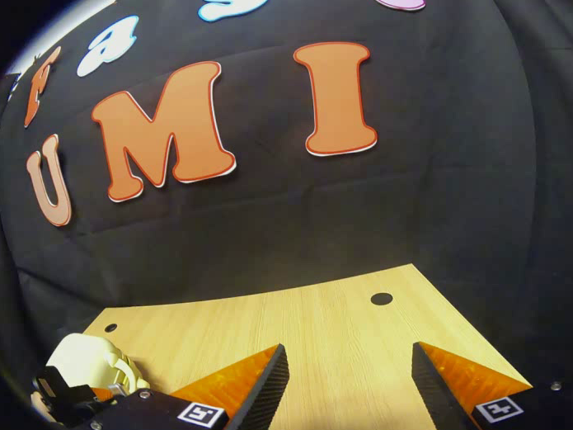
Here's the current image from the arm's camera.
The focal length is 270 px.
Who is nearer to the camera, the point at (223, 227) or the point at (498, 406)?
The point at (498, 406)
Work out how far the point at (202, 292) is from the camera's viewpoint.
~73.0 centimeters
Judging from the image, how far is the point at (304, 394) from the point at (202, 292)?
~47.8 centimeters
